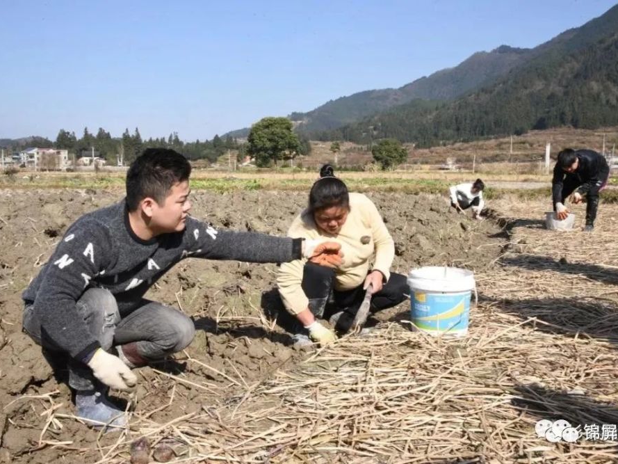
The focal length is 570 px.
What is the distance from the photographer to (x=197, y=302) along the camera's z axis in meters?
4.10

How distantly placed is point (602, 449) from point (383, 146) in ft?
241

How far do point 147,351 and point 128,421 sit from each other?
0.38 meters

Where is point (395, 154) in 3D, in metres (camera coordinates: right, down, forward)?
(11.17, -10.00, 74.15)

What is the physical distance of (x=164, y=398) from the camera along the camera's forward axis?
298 centimetres

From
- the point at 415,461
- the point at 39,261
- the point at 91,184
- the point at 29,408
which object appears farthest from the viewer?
the point at 91,184

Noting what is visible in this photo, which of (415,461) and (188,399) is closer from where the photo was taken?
(415,461)

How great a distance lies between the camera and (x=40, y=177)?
32046mm

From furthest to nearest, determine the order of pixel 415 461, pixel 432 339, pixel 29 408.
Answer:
pixel 432 339 → pixel 29 408 → pixel 415 461

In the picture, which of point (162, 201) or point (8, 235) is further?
point (8, 235)

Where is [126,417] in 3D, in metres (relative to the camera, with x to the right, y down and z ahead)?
(-0.85, 0.87, 2.68)

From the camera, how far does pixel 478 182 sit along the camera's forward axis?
991cm

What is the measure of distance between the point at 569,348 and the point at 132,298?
2496mm

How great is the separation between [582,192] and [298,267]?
587 cm

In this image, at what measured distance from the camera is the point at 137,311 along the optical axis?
2.97m

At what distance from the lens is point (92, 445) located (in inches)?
98.7

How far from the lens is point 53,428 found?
263 cm

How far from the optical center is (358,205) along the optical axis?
379 centimetres

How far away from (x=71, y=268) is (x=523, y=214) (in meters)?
9.77

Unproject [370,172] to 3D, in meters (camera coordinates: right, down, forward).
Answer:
(3.85, -3.67, 35.58)

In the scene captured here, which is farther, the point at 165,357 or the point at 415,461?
the point at 165,357

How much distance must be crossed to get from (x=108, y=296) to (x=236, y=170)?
4799 centimetres

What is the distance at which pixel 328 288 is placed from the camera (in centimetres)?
381
